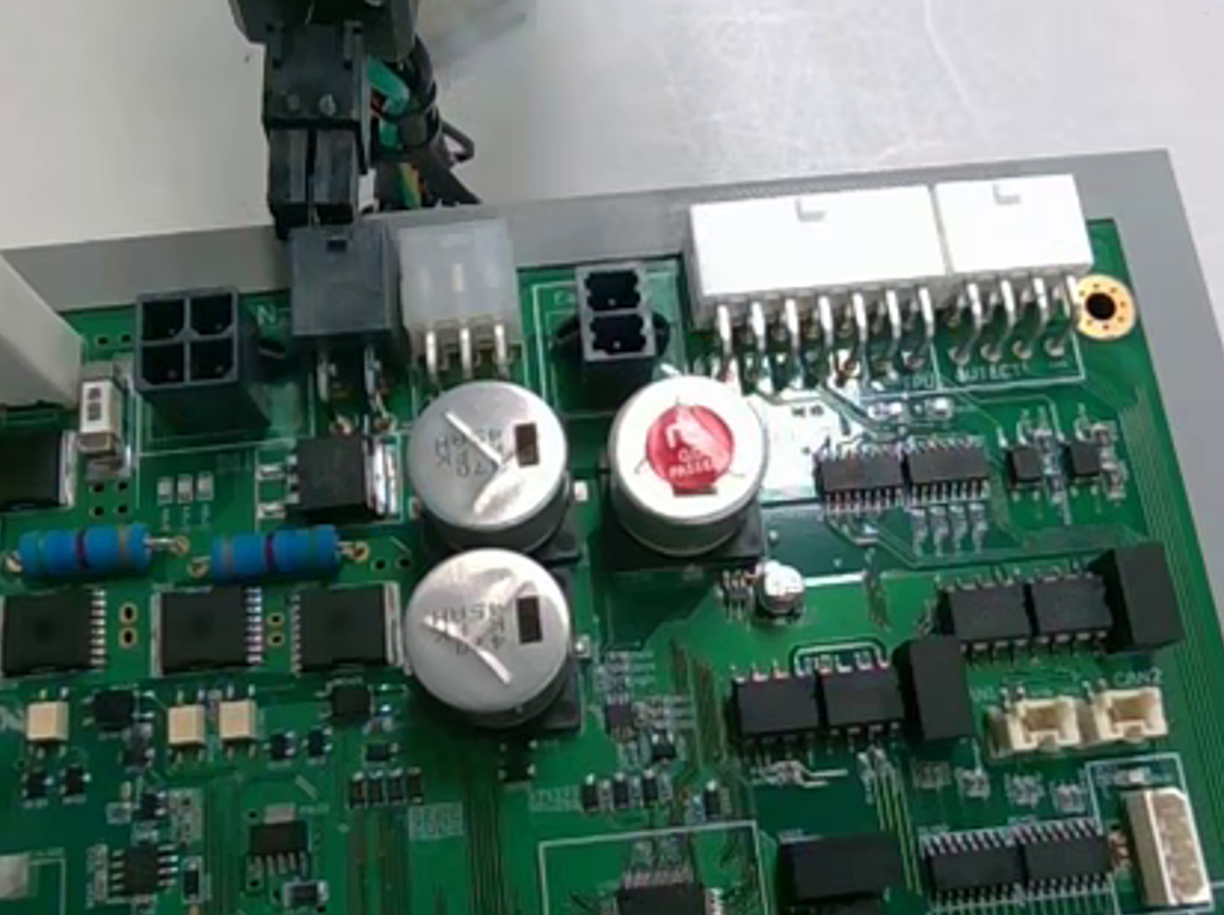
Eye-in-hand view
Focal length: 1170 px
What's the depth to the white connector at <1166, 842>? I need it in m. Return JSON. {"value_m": 0.130}
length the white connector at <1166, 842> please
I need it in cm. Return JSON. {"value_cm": 1.2}
